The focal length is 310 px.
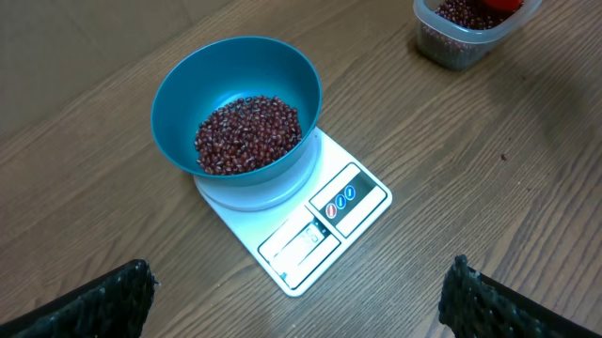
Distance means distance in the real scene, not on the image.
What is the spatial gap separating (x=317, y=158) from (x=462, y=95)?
8.48 inches

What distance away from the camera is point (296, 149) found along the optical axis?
27.8 centimetres

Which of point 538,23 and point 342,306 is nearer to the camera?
point 342,306

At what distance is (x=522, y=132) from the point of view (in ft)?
1.19

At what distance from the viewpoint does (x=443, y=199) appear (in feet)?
1.10

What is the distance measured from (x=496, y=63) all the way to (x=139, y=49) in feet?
1.74

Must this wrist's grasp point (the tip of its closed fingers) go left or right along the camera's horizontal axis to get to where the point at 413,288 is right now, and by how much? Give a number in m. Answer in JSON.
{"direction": "right", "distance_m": 0.110}

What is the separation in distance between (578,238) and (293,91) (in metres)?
0.34

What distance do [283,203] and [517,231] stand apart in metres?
0.24

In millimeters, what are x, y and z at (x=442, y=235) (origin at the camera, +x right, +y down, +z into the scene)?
(147, 69, 319)

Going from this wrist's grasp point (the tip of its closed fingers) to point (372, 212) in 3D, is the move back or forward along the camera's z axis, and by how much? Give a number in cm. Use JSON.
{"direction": "forward", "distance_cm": 22.7}

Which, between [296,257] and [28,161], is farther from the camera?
[28,161]

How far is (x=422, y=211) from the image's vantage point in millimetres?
332

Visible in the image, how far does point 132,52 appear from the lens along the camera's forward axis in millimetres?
478

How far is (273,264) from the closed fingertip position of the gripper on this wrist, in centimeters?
21.9

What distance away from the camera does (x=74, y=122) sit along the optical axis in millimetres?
439

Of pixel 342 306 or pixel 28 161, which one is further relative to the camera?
pixel 28 161

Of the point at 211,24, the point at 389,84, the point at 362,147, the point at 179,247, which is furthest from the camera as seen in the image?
the point at 211,24

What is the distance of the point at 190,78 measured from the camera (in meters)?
0.34

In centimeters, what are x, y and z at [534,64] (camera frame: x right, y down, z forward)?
(31.3, -14.2, 40.6)

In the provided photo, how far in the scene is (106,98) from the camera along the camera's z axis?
0.46 meters

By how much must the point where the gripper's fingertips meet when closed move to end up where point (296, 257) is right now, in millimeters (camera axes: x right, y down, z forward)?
(-5, 55, 210)

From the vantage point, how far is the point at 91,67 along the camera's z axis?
1.485 feet

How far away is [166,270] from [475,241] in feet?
1.08

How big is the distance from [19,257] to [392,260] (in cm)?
42.5

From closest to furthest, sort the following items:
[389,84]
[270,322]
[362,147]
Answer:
[270,322] → [362,147] → [389,84]

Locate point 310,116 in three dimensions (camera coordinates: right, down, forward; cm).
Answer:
(0.9, -5.5, 32.0)
